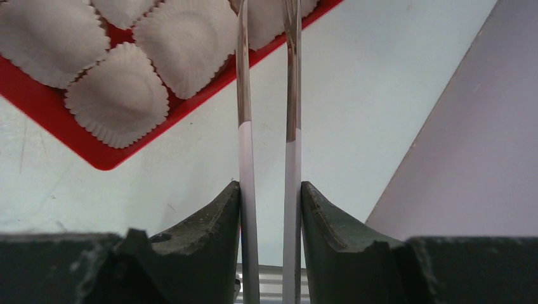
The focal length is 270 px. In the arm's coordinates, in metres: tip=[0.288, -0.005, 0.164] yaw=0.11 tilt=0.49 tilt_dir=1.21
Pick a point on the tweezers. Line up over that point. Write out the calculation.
Tweezers: pixel (247, 225)
Spot straight below the gripper: (235, 105)
Gap right in the picture ≈ -0.017 m, after correcting for the viewing angle (in raw pixels, the point is right of the landing spot)
Gap up in the picture ≈ -0.005 m
Picture right, in the arm's axes = (cos(yaw), sin(yaw)) = (cos(0.11), sin(0.11)) = (0.994, 0.110)
Picture up, in the arm's axes = (-sin(yaw), cos(yaw)) = (-0.110, 0.994)
Move = gap right · picture right + gap up · picture up = -0.017 · (0.994, 0.110) + (-0.005) · (-0.110, 0.994) = (-0.016, -0.007) m
New position = tip + move = (0.288, -0.005) + (-0.016, -0.007) = (0.272, -0.012) m
Distance to move = √((-0.016)² + (-0.007)²) = 0.017 m
Lined up to begin with (within 0.02 m)? 0.017 < 0.02, so yes
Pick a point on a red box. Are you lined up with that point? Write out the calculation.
Red box: pixel (38, 99)
Spot straight below the gripper: (235, 105)
Gap right in the picture ≈ -0.156 m
Gap up in the picture ≈ 0.029 m
Picture right, in the arm's axes = (cos(yaw), sin(yaw)) = (cos(0.11), sin(0.11)) = (0.994, 0.110)
Picture up, in the arm's axes = (-sin(yaw), cos(yaw)) = (-0.110, 0.994)
Move = gap right · picture right + gap up · picture up = -0.156 · (0.994, 0.110) + 0.029 · (-0.110, 0.994) = (-0.158, 0.012) m
New position = tip + move = (0.288, -0.005) + (-0.158, 0.012) = (0.130, 0.007) m
Distance to move = √((-0.158)² + 0.012²) = 0.158 m
Lined up (within 0.02 m)? 0.158 ≥ 0.02, so no
